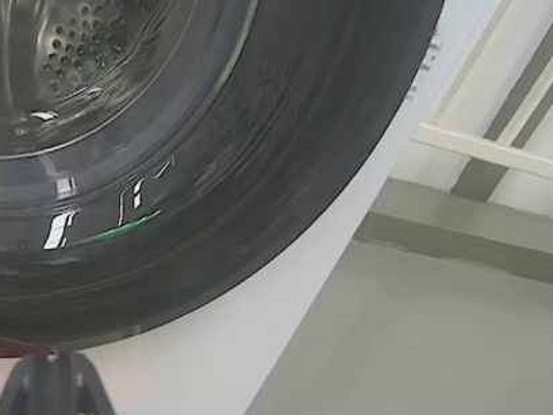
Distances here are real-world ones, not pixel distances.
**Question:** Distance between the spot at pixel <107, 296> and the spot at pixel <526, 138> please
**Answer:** 149.0 cm

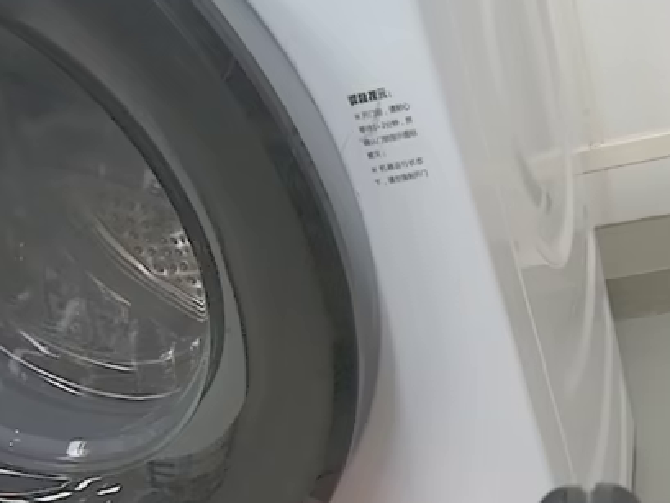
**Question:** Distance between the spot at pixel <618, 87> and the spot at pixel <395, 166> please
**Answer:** 107.3 cm

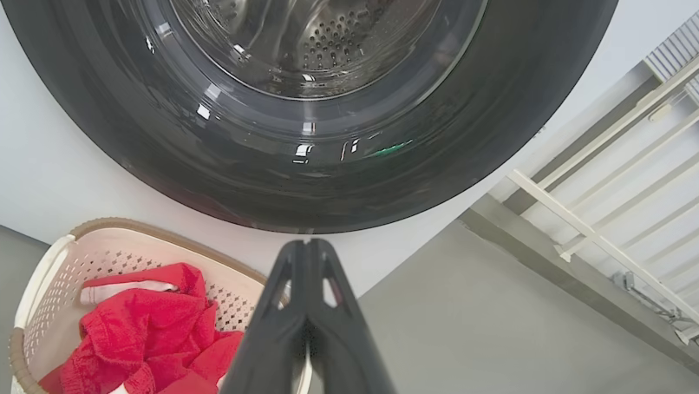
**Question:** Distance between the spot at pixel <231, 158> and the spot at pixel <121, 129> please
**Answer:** 11.1 cm

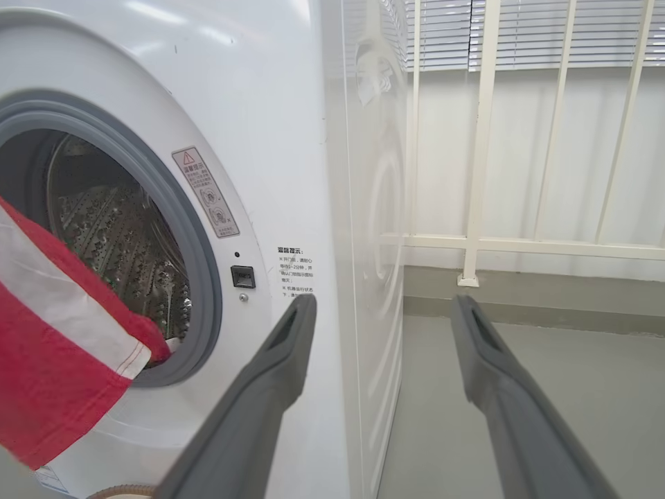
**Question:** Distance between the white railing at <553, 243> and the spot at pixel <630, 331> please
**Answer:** 36.6 cm

